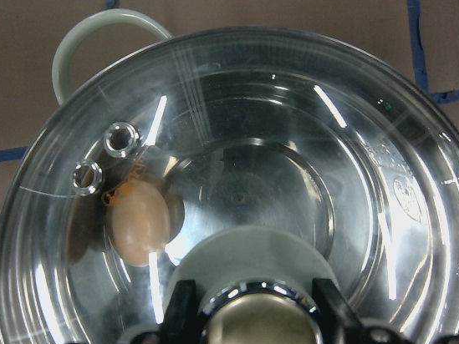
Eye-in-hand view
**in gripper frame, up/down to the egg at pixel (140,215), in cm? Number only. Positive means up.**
1.1

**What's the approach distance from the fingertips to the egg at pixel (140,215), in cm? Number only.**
9.5

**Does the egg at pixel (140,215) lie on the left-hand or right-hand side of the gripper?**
left

